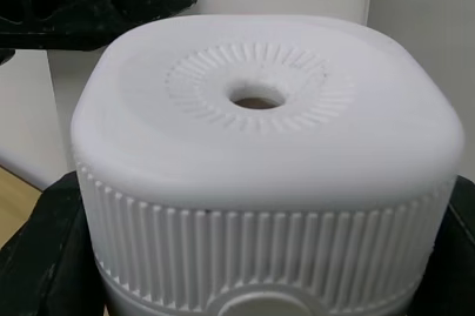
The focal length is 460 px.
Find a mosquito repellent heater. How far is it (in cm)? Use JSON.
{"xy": [263, 195], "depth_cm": 5.6}
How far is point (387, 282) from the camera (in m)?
0.064
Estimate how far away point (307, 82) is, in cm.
7.4
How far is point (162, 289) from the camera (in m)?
0.063
